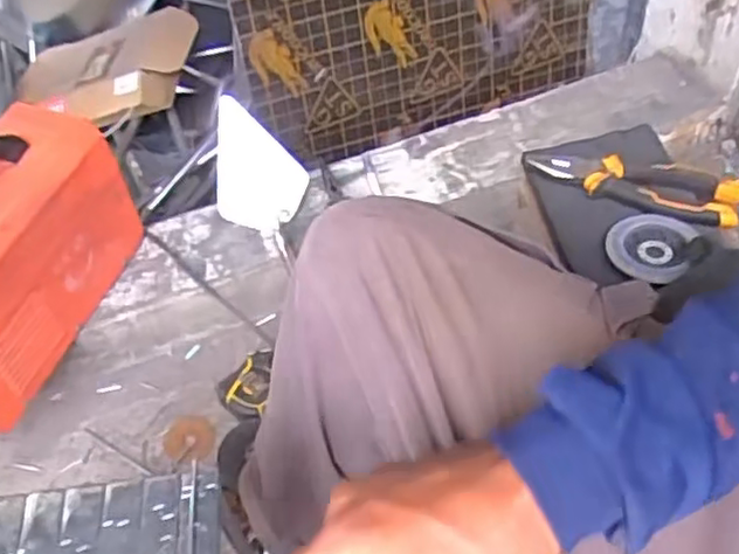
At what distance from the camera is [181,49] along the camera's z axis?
1.501 meters

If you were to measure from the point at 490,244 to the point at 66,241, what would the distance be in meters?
0.564

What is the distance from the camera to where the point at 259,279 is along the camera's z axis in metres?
0.988

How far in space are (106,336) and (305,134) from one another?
1.393 feet

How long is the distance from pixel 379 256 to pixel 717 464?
0.747 feet

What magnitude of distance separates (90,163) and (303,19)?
366 millimetres

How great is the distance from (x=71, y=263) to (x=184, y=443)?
25.9cm

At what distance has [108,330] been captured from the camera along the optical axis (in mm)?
944

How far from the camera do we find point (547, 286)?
473mm

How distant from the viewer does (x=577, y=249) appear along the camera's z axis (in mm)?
711

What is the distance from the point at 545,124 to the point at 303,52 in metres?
0.365

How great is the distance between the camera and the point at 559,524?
28.2cm

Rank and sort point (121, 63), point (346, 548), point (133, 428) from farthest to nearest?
point (121, 63)
point (133, 428)
point (346, 548)

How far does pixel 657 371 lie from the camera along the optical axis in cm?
30.8

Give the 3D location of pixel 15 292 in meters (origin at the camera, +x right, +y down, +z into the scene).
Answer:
(-0.396, 0.018, 0.830)

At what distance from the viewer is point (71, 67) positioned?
143.0 centimetres

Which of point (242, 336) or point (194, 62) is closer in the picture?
point (242, 336)

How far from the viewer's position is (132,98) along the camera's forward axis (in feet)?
4.373

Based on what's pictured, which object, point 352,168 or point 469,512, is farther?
point 352,168

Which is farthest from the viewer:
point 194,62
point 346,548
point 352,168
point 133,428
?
point 194,62

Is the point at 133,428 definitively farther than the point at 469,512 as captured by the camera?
Yes

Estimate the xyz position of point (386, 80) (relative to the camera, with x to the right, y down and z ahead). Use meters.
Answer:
(0.024, -0.295, 1.144)

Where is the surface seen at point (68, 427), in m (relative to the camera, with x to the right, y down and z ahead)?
(-0.389, 0.194, 0.958)
